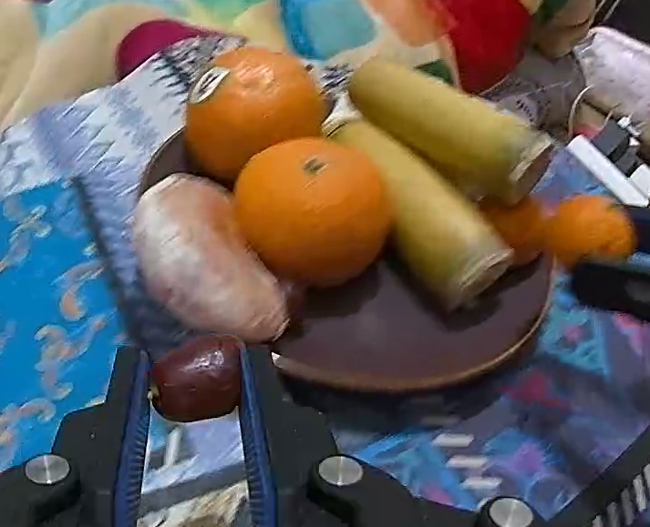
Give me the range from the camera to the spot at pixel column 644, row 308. 15.7 centimetres
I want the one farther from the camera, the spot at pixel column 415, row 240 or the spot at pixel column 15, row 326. The spot at pixel column 415, row 240
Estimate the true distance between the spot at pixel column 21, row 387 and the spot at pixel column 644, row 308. 21.3 centimetres
